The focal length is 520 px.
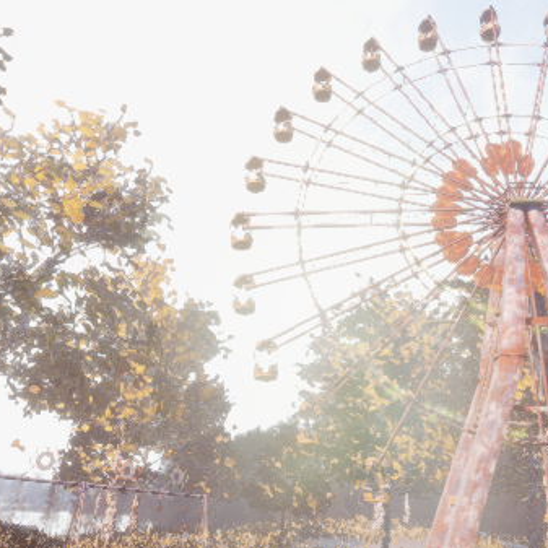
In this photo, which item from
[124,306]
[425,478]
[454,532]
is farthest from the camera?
[124,306]

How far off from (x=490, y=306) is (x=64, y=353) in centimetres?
3392

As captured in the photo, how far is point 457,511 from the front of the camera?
88.4 feet

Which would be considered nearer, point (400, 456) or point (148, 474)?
point (400, 456)

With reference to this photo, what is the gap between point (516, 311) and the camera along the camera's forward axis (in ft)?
106

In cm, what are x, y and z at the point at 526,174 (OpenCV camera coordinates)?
(1914, -738, 3899)

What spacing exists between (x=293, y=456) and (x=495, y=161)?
32326mm

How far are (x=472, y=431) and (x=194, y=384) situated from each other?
3139cm

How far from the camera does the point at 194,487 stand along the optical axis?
2236 inches

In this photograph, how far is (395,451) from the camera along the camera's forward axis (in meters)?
38.4

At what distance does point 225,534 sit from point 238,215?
39164 mm

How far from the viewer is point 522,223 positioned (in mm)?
35925

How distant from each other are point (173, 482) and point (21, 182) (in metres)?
20.4

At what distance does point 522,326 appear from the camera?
104ft

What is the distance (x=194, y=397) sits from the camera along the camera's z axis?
57.4 m

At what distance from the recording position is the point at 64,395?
53.4 m

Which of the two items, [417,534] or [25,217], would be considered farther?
[417,534]

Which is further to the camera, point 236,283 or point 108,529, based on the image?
point 108,529

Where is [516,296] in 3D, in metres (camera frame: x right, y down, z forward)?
(15.63, 1.56, 32.78)

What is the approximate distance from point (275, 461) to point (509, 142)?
35.1 meters

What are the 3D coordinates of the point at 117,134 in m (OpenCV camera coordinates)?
(-13.22, -11.77, 45.68)

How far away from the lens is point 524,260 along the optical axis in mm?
34349

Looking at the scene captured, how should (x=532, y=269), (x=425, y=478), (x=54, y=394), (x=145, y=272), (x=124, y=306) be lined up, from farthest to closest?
(x=145, y=272), (x=124, y=306), (x=54, y=394), (x=425, y=478), (x=532, y=269)
